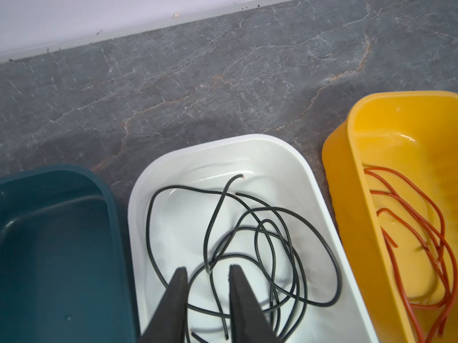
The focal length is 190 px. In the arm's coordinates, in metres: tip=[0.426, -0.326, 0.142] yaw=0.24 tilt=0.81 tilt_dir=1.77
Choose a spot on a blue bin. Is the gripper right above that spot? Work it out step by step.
Blue bin: at (30, 276)
Where the gripper would land: (198, 260)
Offset right in the picture: about -0.171 m
Offset up in the picture: about -0.013 m
Picture right, in the arm's axes = (cos(yaw), sin(yaw)) = (cos(0.24), sin(0.24)) = (0.971, 0.238)
Picture up, in the arm's axes = (-sin(yaw), cos(yaw)) = (-0.238, 0.971)
Move = offset right * picture right + offset up * picture up = -0.171 * (0.971, 0.238) + (-0.013) * (-0.238, 0.971) = (-0.163, -0.053) m
Target = tip + move = (0.426, -0.326) + (-0.163, -0.053) = (0.263, -0.379) m
Length of the move = sqrt((-0.163)^2 + (-0.053)^2) = 0.171 m
Lined up (within 0.02 m)? 0.171 >= 0.02, so no
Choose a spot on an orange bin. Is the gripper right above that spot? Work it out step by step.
Orange bin: at (410, 132)
Where the gripper would land: (198, 260)
Offset right in the picture: about 0.273 m
Offset up in the picture: about 0.139 m
Picture right, in the arm's axes = (cos(yaw), sin(yaw)) = (cos(0.24), sin(0.24)) = (0.971, 0.238)
Picture up, in the arm's axes = (-sin(yaw), cos(yaw)) = (-0.238, 0.971)
Move = offset right * picture right + offset up * picture up = 0.273 * (0.971, 0.238) + 0.139 * (-0.238, 0.971) = (0.232, 0.200) m
Target = tip + move = (0.426, -0.326) + (0.232, 0.200) = (0.658, -0.126) m
Length of the move = sqrt(0.232^2 + 0.200^2) = 0.306 m
Lined up (within 0.02 m)? 0.306 >= 0.02, so no
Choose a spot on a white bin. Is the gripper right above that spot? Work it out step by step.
White bin: at (280, 180)
Where the gripper would land: (198, 260)
Offset right in the picture: about 0.086 m
Offset up in the picture: about 0.075 m
Picture right, in the arm's axes = (cos(yaw), sin(yaw)) = (cos(0.24), sin(0.24)) = (0.971, 0.238)
Picture up, in the arm's axes = (-sin(yaw), cos(yaw)) = (-0.238, 0.971)
Move = offset right * picture right + offset up * picture up = 0.086 * (0.971, 0.238) + 0.075 * (-0.238, 0.971) = (0.066, 0.093) m
Target = tip + move = (0.426, -0.326) + (0.066, 0.093) = (0.492, -0.233) m
Length of the move = sqrt(0.066^2 + 0.093^2) = 0.114 m
Lined up (within 0.02 m)? 0.114 >= 0.02, so no
